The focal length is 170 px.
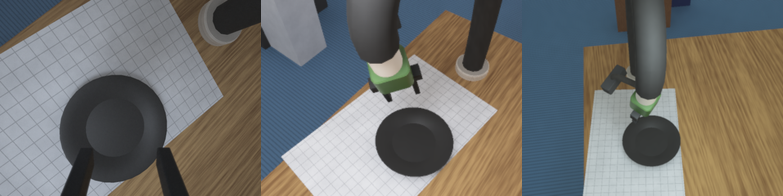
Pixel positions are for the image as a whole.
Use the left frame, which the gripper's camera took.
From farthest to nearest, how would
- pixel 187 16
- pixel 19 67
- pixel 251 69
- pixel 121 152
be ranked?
1. pixel 251 69
2. pixel 187 16
3. pixel 121 152
4. pixel 19 67

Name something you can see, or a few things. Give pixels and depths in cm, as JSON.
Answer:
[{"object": "plate", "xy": [114, 126], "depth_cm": 29.2}]

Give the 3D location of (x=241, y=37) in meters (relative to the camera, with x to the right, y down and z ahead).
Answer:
(0.232, -0.126, 0.355)

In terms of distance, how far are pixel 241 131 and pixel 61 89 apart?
0.38m

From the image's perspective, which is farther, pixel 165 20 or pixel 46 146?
pixel 165 20

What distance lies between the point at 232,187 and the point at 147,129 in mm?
247

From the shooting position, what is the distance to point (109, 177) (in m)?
0.28

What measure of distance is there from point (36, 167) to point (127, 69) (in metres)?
0.22

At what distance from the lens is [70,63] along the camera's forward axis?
272 mm

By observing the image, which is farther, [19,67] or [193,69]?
[193,69]

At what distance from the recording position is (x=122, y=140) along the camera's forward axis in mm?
297

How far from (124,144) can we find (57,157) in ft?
0.36

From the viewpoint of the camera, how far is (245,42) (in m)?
0.36

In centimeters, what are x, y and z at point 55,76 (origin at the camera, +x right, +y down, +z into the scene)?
(-11.8, -3.5, 26.8)

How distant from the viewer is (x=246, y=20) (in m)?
0.26

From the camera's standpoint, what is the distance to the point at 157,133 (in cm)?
30.3

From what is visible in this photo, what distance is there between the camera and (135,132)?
0.30 metres

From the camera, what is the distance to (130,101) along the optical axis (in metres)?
0.30
